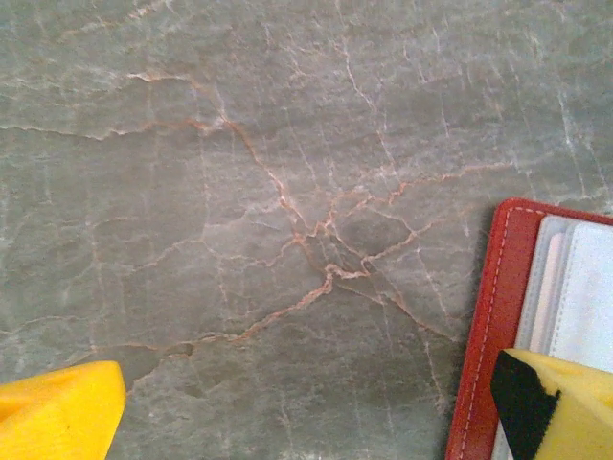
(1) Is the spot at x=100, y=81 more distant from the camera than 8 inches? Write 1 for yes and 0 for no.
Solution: 0
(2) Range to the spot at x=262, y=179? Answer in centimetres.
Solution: 13.1 centimetres
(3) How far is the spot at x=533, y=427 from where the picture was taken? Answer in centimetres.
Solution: 7.8 centimetres
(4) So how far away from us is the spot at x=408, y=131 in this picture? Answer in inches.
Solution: 4.9 inches
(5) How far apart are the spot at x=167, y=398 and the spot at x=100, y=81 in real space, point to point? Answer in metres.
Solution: 0.118 metres
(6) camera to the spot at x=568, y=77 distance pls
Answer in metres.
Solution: 0.121 metres
